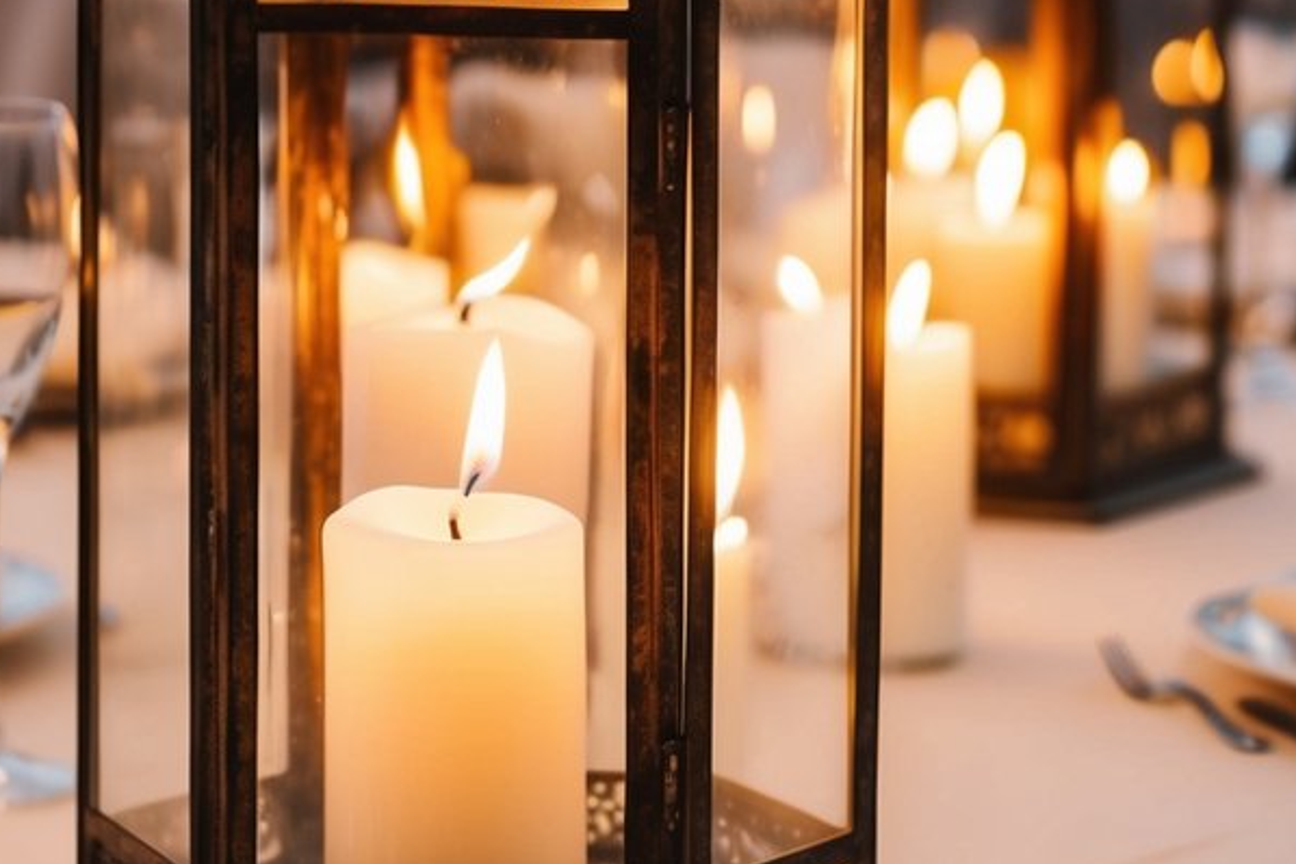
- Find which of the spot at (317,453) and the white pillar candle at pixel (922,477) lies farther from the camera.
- The more distant is the white pillar candle at pixel (922,477).
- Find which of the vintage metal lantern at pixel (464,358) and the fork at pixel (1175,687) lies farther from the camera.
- The more distant is the fork.
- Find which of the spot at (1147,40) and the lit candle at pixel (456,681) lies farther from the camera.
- The more distant is the spot at (1147,40).
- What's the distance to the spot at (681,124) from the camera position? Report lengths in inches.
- Roughly 48.1 in.
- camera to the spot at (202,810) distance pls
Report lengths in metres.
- Its depth is about 1.242 m.
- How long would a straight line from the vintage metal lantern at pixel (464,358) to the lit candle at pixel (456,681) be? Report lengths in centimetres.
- I get 10.2 cm.
